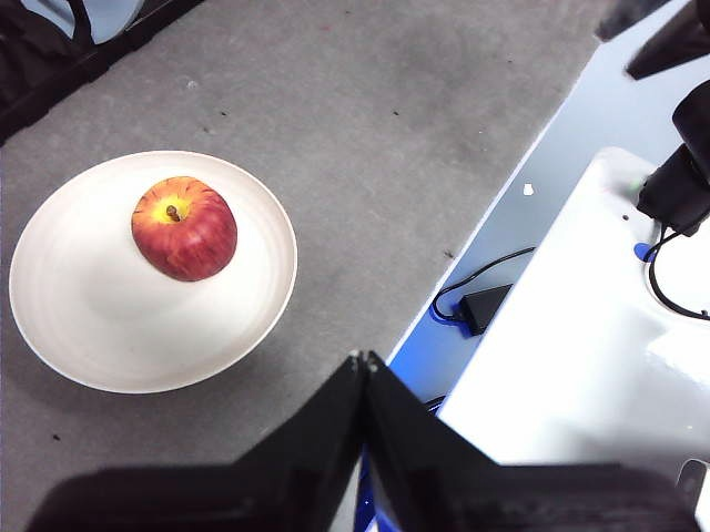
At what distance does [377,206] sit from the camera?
1.465ft

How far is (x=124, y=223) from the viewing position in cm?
40.7

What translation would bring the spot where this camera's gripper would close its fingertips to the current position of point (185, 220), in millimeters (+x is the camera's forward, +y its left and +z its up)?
(217, 123, 59)

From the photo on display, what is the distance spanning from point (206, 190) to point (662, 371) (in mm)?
379

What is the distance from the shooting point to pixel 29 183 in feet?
1.388

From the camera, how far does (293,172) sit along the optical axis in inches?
17.89

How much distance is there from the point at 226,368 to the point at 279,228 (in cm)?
11.9

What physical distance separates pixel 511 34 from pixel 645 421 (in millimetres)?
422

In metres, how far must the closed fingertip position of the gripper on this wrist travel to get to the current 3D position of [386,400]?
0.032

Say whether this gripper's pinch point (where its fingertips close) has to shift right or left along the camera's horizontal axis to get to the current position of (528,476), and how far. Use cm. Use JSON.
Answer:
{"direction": "right", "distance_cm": 1.8}

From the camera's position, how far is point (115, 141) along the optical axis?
45.0 centimetres

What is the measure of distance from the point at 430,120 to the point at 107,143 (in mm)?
300

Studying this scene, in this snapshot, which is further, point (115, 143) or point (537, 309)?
point (115, 143)

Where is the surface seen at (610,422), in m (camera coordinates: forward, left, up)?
(0.379, -0.185, -0.117)

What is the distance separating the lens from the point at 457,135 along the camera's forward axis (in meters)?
0.492

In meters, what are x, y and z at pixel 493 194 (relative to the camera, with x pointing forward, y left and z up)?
(0.463, -0.119, 0.066)

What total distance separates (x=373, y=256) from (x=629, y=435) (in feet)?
0.777

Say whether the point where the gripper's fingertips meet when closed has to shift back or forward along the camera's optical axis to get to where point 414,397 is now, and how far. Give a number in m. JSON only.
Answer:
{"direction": "back", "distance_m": 0.030}

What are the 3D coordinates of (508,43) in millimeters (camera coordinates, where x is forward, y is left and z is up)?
(560, -161, 247)

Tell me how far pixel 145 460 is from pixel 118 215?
192mm

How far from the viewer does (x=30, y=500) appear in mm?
320

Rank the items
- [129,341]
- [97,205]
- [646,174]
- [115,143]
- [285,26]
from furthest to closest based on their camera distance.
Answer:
1. [285,26]
2. [646,174]
3. [115,143]
4. [97,205]
5. [129,341]

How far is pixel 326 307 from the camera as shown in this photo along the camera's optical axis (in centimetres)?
39.9

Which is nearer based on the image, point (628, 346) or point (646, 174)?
point (628, 346)

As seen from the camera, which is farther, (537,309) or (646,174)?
(646,174)

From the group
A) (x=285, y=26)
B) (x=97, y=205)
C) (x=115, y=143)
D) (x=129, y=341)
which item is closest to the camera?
(x=129, y=341)

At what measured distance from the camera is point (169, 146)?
0.453m
